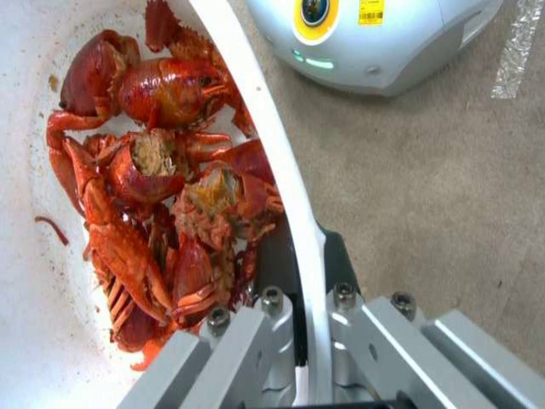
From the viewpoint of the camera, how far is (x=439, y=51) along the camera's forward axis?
1.754ft

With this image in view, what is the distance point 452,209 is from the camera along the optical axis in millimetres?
652

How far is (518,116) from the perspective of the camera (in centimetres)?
59.8

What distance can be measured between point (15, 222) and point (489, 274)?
0.797m

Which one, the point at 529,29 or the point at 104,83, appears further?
the point at 529,29

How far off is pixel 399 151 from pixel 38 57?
0.710 m

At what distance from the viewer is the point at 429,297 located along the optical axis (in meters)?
0.663

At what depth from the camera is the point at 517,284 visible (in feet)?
1.971

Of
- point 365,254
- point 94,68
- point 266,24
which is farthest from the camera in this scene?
point 365,254

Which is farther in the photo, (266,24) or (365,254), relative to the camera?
(365,254)

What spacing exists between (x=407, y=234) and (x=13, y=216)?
2.359ft

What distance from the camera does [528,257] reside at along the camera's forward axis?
59.5cm

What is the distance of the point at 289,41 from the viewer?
0.556 m

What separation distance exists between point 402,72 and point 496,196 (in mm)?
316

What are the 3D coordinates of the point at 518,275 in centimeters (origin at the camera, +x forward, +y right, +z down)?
(60.0, 53.6, 11.3)

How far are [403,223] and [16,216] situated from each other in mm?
715

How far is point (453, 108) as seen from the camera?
64.6 cm

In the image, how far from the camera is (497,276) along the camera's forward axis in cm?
61.4

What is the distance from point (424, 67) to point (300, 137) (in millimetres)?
337

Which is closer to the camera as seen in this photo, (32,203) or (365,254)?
(32,203)

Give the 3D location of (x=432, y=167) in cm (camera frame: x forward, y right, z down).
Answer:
(66.9, 38.9, -6.9)

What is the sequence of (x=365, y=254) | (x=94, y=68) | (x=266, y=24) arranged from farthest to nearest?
1. (x=365, y=254)
2. (x=266, y=24)
3. (x=94, y=68)

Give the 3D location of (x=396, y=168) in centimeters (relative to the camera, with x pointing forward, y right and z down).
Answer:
(70.1, 31.4, -7.1)
